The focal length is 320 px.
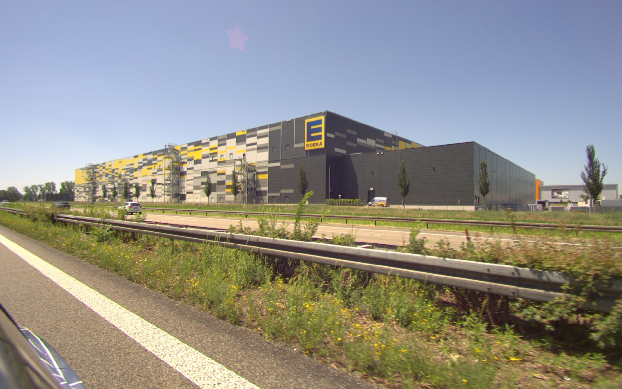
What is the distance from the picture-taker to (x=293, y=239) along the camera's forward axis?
13.3m

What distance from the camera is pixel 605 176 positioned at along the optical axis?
145 feet

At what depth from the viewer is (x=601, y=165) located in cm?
4414

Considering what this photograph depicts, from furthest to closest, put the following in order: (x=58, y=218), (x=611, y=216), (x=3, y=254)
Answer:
(x=611, y=216) → (x=58, y=218) → (x=3, y=254)

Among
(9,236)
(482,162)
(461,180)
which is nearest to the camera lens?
(9,236)

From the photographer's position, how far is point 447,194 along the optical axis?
79.3m

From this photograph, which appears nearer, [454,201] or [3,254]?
[3,254]

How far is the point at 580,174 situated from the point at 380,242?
48.6 metres

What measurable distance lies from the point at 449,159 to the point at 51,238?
3197 inches

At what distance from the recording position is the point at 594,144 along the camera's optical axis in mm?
45239

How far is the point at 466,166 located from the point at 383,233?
222 feet

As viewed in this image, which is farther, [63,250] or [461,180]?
[461,180]

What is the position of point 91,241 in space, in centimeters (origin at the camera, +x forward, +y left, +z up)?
(1105, 733, -159)

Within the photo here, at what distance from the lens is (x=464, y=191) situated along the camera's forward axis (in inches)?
3019

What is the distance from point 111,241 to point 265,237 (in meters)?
5.61

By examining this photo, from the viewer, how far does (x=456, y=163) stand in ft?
256

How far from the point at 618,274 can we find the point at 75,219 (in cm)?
1663

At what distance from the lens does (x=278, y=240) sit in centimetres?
1290

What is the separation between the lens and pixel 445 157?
79.9 m

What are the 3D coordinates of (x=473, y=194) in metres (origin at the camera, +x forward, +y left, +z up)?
(75.33, -39.08, -0.36)

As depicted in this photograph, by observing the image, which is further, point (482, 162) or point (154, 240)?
point (482, 162)

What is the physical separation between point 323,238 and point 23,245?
1057 centimetres

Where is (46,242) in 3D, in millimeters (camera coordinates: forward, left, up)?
(11488, 9238, -1698)
